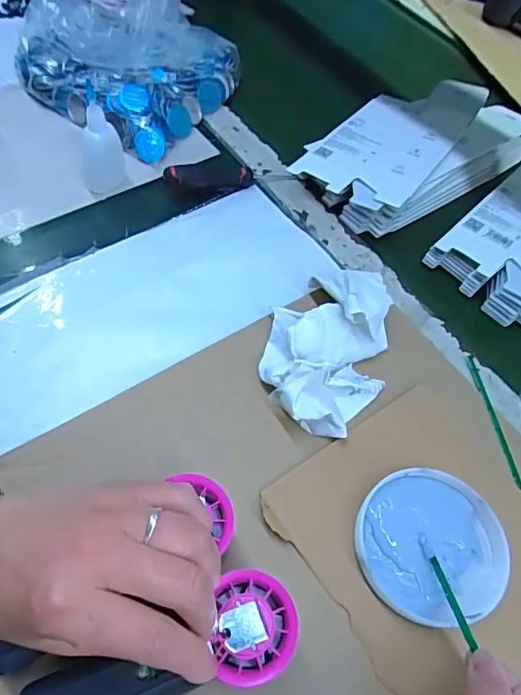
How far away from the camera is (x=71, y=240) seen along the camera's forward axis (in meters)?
0.472

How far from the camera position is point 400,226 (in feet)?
1.749

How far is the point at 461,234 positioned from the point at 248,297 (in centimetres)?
23.0

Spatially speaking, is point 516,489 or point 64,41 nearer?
point 516,489

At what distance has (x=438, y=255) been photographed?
1.645ft

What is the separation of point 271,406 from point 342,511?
0.312 ft

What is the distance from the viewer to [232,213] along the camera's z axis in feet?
1.663

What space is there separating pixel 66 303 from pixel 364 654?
0.358 metres

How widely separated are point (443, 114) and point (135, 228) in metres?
0.382

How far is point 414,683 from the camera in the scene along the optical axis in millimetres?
299

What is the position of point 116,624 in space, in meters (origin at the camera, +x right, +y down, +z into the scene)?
(-0.062, 0.120, 0.209)

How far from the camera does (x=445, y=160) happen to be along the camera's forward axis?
548 millimetres

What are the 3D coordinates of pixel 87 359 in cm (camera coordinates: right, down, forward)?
(-14.3, 1.1, 40.7)

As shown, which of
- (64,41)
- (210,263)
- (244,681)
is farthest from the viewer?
(64,41)

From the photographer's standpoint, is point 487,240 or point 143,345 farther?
point 487,240

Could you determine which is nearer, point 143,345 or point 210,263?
point 143,345

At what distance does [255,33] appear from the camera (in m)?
0.778

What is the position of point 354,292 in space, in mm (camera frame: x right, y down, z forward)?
(75, -43, 401)

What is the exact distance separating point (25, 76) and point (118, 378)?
16.31 inches

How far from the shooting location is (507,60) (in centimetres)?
77.4

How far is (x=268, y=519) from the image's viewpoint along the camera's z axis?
1.113 feet

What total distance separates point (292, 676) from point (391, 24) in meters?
0.913

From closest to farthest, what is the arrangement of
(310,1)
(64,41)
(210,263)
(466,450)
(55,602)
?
(55,602) < (466,450) < (210,263) < (64,41) < (310,1)
